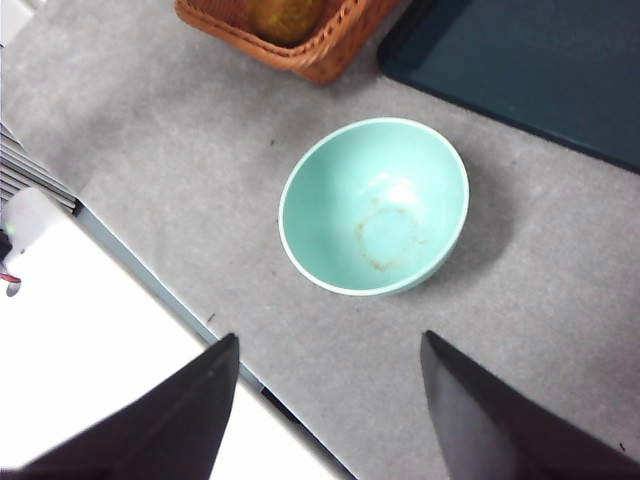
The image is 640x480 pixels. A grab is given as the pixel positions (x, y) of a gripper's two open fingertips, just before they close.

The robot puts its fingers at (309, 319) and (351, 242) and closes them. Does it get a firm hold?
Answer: Yes

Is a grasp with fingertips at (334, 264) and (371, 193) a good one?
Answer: No

